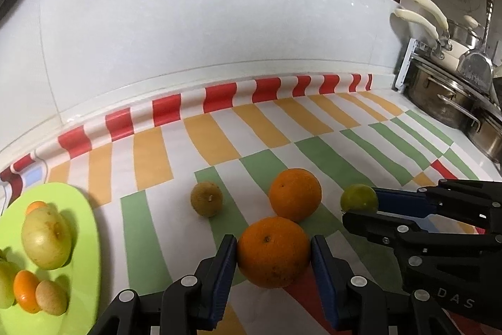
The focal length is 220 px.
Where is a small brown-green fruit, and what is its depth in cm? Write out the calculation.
Pixel: (207, 199)
Edge pixels: (206, 181), (206, 218)
Size in the image = 218 - 181 = 37 px
Physical size ≈ 2.8 cm
Distance = focal length × physical size / size in the image = 220 × 2.8 / 37 = 16.6 cm
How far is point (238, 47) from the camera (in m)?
0.260
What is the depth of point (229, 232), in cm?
16.0
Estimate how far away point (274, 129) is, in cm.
26.5
